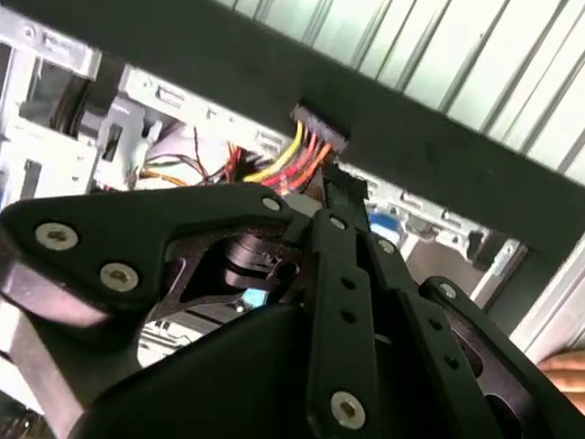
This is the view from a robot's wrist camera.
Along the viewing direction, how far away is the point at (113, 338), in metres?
Estimated at 0.070 metres.
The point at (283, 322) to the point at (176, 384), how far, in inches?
~1.0 inches
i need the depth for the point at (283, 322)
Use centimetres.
Its depth is about 8.5 centimetres.
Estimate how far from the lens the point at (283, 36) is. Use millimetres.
Roughly 173 millimetres from the viewpoint.
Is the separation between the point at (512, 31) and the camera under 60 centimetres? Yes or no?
yes
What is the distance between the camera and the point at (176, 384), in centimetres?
About 6.3 centimetres.
